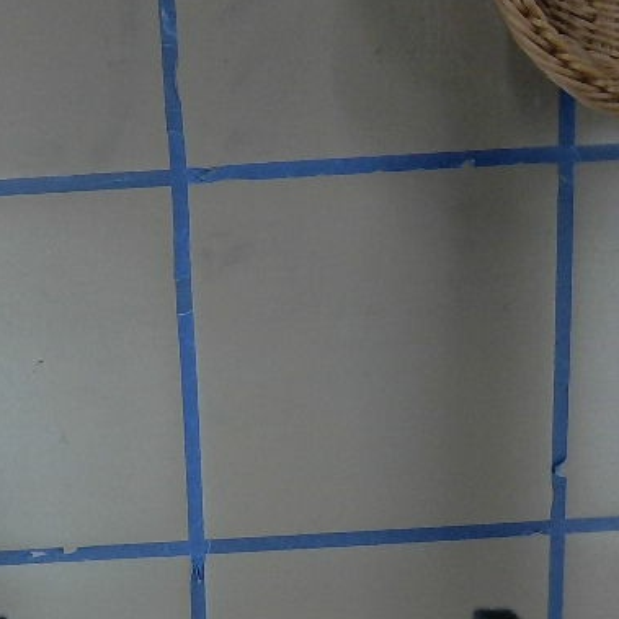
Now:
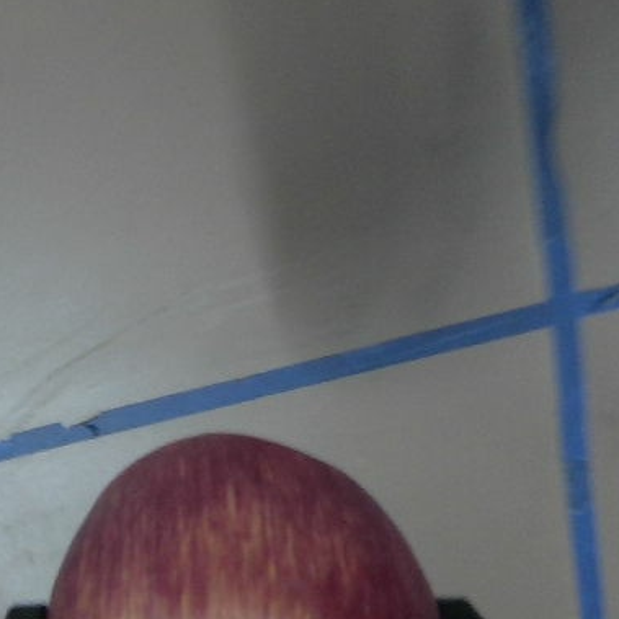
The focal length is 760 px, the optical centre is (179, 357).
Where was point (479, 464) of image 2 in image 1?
[122, 269]
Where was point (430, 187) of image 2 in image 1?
[108, 84]
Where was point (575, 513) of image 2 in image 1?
[179, 316]
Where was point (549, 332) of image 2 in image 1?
[169, 189]
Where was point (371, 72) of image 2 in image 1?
[81, 11]
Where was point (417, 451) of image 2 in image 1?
[85, 252]
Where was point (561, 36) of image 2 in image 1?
[186, 14]
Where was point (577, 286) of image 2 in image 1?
[187, 163]
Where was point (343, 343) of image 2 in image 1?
[48, 171]
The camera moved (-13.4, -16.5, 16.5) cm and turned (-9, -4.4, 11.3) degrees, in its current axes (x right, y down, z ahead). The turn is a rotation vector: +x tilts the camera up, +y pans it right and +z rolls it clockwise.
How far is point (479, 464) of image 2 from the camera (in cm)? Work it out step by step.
Same point in image 1: (122, 269)
Lens distortion: small
With the camera's turn undone = (122, 269) rotated by (9, 4.4, -11.3) degrees = (151, 154)
Disparity in x = 151 - 479 = -328 px
Pixels from centre = 151 - 179 = -28 px
Depth = (focal length × move right - pixels from centre × move ahead) / disparity = (760 × (-13.4) - (-28) × 16.5) / (-328) = (-10184 - (-462)) / (-328) = -9722 / (-328) = 29.6 cm
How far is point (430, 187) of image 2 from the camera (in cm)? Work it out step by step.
Same point in image 1: (108, 84)
Lens distortion: small
With the camera's turn undone = (108, 84) rotated by (9, 4.4, -11.3) degrees = (96, -41)
Disparity in x = 96 - 430 = -334 px
Pixels from centre = 96 - 179 = -83 px
Depth = (focal length × move right - pixels from centre × move ahead) / disparity = (760 × (-13.4) - (-83) × 16.5) / (-334) = (-10184 - (-1369.5)) / (-334) = -8814.5 / (-334) = 26.4 cm
